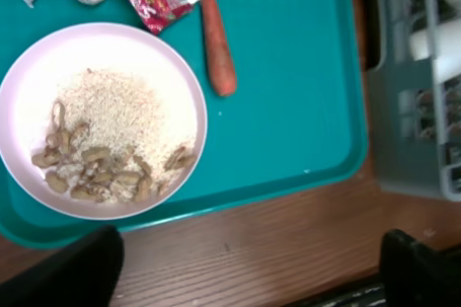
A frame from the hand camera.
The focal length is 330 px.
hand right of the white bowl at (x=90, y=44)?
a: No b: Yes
b
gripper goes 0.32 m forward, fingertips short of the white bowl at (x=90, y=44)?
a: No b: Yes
a
